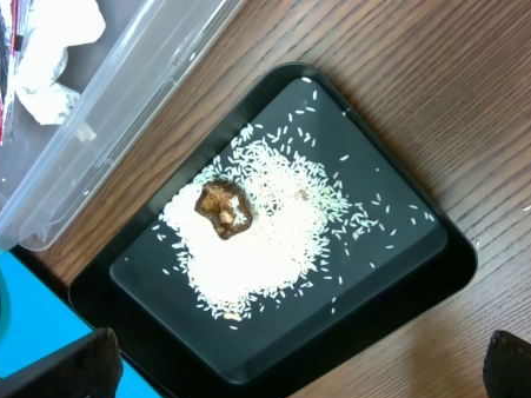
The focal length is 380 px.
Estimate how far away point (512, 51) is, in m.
0.24
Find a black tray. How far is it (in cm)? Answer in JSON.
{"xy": [130, 299], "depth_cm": 34.3}
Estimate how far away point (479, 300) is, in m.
0.30
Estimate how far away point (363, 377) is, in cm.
34.5
